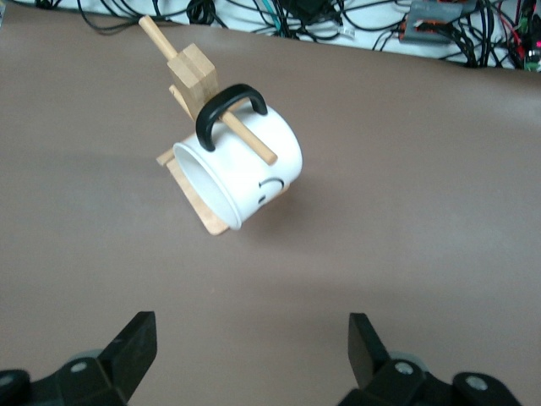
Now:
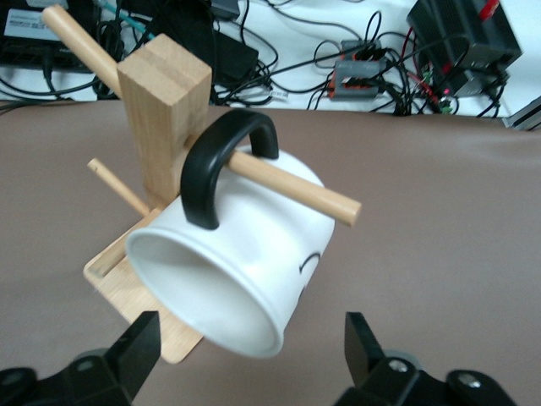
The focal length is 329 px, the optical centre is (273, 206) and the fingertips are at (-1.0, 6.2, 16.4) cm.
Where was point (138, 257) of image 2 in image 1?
[180, 158]
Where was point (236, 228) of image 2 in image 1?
[223, 154]
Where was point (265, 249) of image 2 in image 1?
[238, 168]
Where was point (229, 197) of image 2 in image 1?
[226, 134]
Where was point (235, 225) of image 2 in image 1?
[223, 151]
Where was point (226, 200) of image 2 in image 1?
[224, 135]
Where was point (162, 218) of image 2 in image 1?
[189, 141]
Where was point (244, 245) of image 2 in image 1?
[225, 163]
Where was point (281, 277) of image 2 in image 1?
[244, 186]
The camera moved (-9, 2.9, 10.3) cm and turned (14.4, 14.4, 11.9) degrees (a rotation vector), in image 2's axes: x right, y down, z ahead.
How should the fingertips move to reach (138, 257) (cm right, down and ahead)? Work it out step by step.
In image 1: (180, 158)
Lens distortion: small
Without the rotation = (180, 158) rotated by (-14.4, -14.4, -11.9) degrees = (81, 272)
Disparity in x = 81 - 138 = -57 px
Pixels from centre = 81 - 273 = -192 px
Depth = (focal length * move right - pixels from centre * move ahead) / disparity = (329 * (-9) - (-192) * 10.3) / (-57) = (-2961 - (-1977.6)) / (-57) = -983.4 / (-57) = 17.3 cm
Right of the camera = (x - centre x) * depth / focal length = (138 - 273) * 17.3 / 329 = -7.1 cm
Down from the camera = (y - centre y) * depth / focal length = (257 - 206) * 17.3 / 329 = 2.7 cm
Offset = (right, down, depth) - fingertips = (-7.1, 2.7, 17.3) - (-1.0, 6.2, 16.4) = (-6.1, -3.5, 0.9) cm
Between the fingers? no
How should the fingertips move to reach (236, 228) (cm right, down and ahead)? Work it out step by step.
In image 1: (223, 154)
Lens distortion: small
Without the rotation = (223, 154) rotated by (-14.4, -14.4, -11.9) degrees = (132, 258)
Disparity in x = 132 - 236 = -104 px
Pixels from centre = 132 - 273 = -141 px
Depth = (focal length * move right - pixels from centre * move ahead) / disparity = (329 * (-9) - (-141) * 10.3) / (-104) = (-2961 - (-1452.3)) / (-104) = -1508.7 / (-104) = 14.5 cm
Right of the camera = (x - centre x) * depth / focal length = (236 - 273) * 14.5 / 329 = -1.6 cm
Down from the camera = (y - centre y) * depth / focal length = (228 - 206) * 14.5 / 329 = 1.0 cm
Offset = (right, down, depth) - fingertips = (-1.6, 1.0, 14.5) - (-1.0, 6.2, 16.4) = (-0.6, -5.2, -1.9) cm
Between the fingers? no
